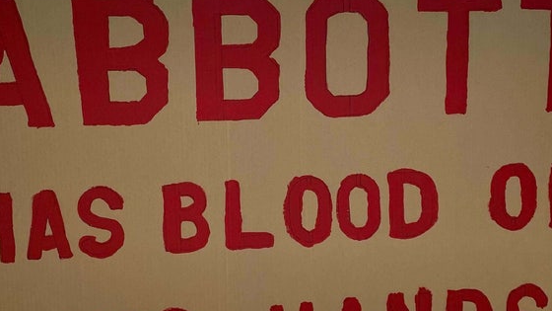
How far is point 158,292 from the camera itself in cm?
173

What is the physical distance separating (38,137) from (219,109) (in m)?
0.34

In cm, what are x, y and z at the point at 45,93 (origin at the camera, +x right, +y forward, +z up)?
(-43, 164, 12)

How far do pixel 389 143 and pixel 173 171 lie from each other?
1.40 feet

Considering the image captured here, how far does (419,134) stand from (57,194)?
2.33 feet

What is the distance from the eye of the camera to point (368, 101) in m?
1.72

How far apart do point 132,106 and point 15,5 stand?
28 cm

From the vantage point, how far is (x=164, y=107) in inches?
65.9

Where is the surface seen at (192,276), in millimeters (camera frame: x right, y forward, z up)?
(-163, 1739, -236)

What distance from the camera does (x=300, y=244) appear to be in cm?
176

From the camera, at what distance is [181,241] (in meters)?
1.72

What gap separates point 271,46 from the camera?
1.69 metres

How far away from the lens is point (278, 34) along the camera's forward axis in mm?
1688

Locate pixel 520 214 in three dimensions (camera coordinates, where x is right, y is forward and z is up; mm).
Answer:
(501, 1813, -120)

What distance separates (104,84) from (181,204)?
0.27 m

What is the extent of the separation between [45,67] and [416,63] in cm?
71

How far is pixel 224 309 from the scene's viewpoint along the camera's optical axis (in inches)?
69.4

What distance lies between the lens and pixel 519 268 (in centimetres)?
183
